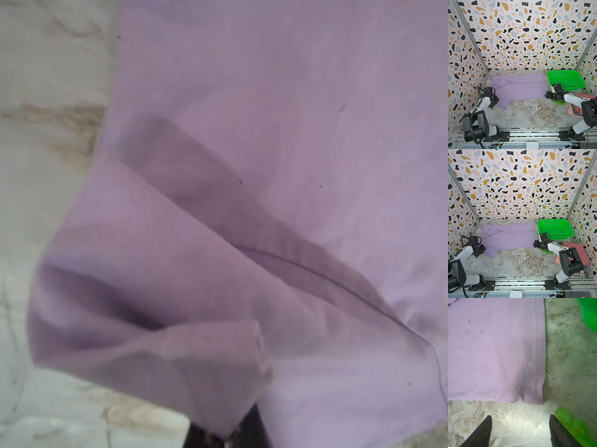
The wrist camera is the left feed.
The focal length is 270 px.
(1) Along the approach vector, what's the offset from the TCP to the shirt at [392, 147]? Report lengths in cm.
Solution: ~7.2 cm
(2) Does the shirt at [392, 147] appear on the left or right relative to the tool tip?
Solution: Right
